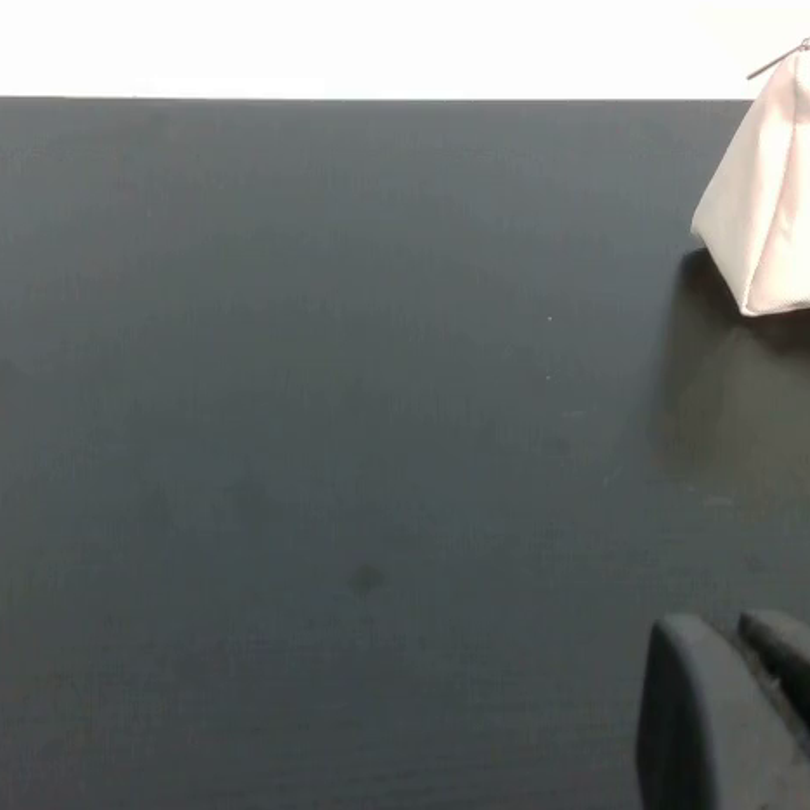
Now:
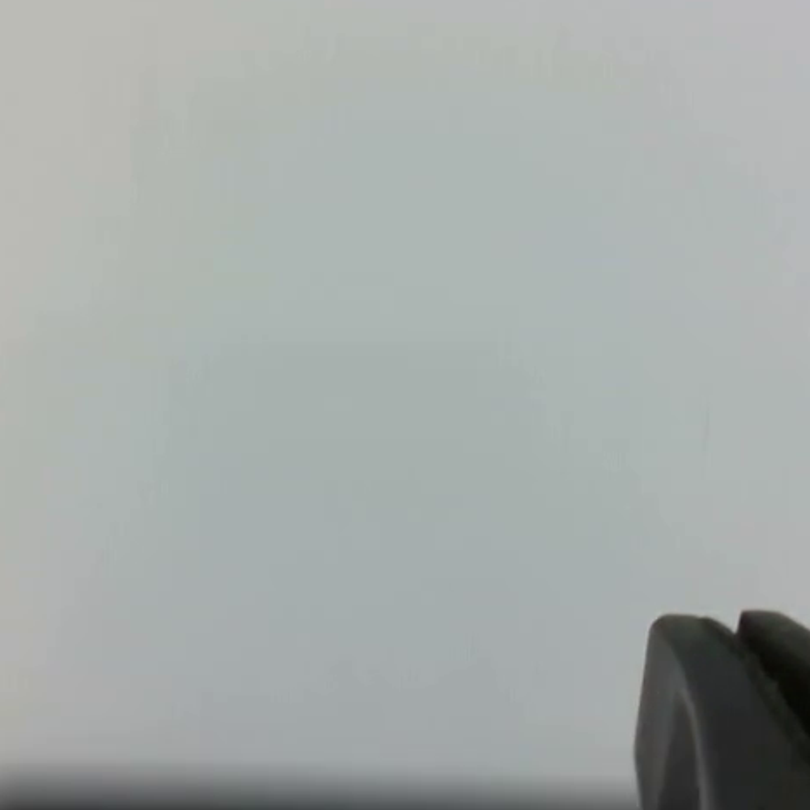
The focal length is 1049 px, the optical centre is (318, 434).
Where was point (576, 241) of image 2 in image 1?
out of view
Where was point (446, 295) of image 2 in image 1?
out of view
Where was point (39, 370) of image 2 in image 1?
out of view
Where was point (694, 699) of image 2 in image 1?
on the gripper
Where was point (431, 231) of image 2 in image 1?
out of view
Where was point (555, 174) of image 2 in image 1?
out of view
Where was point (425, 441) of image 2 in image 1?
out of view
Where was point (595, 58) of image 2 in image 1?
out of view
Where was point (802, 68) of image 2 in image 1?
out of view
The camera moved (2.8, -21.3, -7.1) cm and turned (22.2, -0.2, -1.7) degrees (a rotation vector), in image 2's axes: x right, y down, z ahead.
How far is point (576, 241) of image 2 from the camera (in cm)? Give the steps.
Match in image 1: out of view, so can't triangulate
Depth by eye ≈ 35.5 cm
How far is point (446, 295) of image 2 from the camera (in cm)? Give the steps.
Match in image 1: out of view, so can't triangulate
Depth by eye ≈ 36.1 cm
